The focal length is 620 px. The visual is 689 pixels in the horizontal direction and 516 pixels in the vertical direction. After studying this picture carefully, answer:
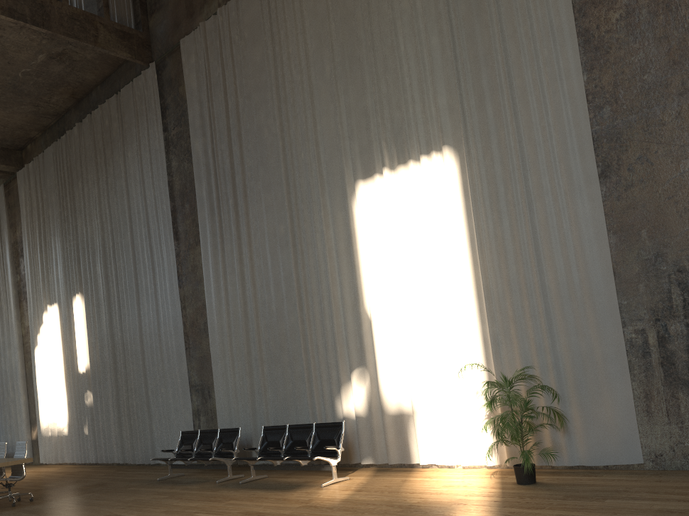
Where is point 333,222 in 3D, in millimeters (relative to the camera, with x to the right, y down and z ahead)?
(-176, -554, 10124)

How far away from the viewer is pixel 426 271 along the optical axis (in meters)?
8.89

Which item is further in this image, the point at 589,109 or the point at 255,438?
the point at 255,438

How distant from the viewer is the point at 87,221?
15.9 m

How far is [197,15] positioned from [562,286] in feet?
31.3

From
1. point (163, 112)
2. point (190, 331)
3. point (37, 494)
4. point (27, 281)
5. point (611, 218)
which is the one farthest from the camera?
point (27, 281)

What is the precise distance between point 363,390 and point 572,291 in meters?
3.57

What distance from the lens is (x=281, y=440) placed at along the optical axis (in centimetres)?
951

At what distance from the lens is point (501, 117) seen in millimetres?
8313

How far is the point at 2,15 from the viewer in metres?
12.1

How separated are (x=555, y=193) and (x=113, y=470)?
11181 millimetres

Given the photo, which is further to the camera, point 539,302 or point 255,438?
point 255,438

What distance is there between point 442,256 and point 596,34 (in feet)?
10.5

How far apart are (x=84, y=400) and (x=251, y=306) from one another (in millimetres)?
7081

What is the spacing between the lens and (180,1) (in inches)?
541

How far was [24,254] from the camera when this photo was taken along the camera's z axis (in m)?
18.4

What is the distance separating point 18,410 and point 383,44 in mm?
15614

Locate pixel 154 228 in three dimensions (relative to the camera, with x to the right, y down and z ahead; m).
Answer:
(-4.13, -0.63, 13.72)

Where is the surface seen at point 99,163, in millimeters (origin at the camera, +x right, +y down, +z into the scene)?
(-5978, -2272, 15565)

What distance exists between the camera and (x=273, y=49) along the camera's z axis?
1141cm

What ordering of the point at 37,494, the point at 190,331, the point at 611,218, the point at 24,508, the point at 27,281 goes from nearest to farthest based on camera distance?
the point at 611,218 < the point at 24,508 < the point at 37,494 < the point at 190,331 < the point at 27,281

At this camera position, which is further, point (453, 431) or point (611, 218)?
point (453, 431)

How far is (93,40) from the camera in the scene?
43.9 feet
